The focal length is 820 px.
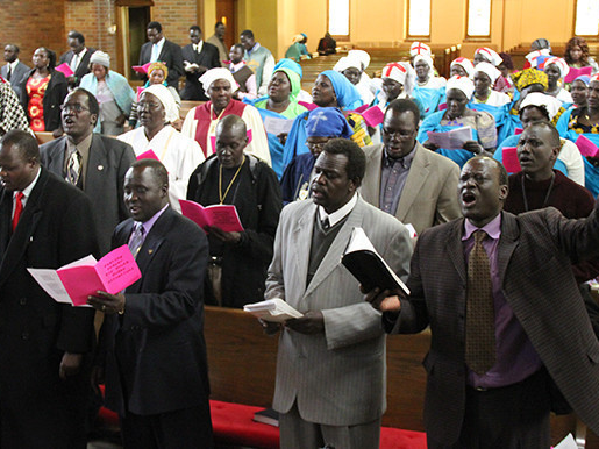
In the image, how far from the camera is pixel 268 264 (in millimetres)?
4528

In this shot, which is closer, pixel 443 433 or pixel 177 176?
pixel 443 433

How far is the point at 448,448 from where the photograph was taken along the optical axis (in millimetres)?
2983

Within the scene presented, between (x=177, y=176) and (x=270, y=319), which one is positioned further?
(x=177, y=176)

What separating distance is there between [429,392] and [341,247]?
0.63 m

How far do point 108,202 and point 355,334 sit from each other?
2.44m

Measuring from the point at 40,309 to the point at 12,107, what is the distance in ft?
18.3

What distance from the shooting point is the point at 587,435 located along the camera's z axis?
3935mm

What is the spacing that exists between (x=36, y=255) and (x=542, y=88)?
6.43 m

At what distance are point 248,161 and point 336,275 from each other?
1.53 metres

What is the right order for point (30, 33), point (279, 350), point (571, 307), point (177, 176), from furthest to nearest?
point (30, 33), point (177, 176), point (279, 350), point (571, 307)

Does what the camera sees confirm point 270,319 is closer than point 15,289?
Yes

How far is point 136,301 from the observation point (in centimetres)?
328

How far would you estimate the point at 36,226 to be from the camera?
3611 mm

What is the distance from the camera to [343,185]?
10.5 ft

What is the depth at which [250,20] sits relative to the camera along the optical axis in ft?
71.8

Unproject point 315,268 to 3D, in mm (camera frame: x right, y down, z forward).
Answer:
(64, 172, 3236)

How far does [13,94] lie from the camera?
867 cm

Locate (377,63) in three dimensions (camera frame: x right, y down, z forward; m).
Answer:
(1.95, -4.04, 20.65)

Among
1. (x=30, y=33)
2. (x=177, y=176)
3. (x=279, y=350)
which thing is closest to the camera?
(x=279, y=350)

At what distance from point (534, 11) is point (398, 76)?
17032 mm

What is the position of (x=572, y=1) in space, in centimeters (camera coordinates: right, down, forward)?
(793, -647, 2420)

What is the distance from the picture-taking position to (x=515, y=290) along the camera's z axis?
9.28ft
